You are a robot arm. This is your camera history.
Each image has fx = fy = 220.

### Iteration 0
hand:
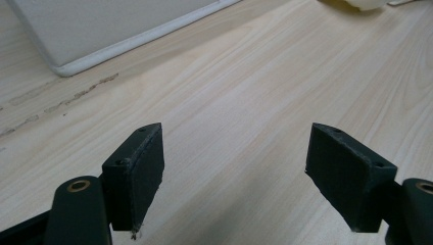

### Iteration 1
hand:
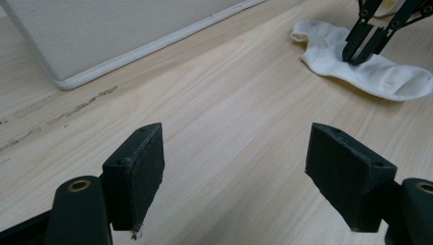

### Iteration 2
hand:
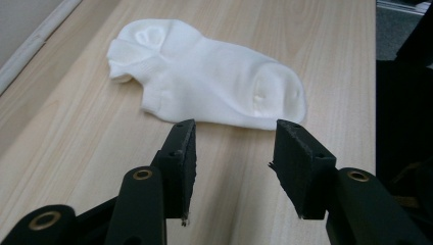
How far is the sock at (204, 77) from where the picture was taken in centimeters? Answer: 17.9 centimetres
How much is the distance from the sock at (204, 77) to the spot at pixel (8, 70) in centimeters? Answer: 15.5 centimetres
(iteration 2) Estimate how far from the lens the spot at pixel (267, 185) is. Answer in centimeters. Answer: 14.6 centimetres
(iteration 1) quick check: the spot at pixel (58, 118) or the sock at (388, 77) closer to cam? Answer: the spot at pixel (58, 118)
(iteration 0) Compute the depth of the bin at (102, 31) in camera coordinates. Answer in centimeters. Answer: 18.3 centimetres
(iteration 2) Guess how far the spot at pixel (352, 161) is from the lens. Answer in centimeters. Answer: 15.2 centimetres
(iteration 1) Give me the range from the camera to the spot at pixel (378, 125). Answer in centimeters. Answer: 20.0 centimetres
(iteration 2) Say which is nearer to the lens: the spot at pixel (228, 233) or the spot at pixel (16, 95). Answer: the spot at pixel (228, 233)
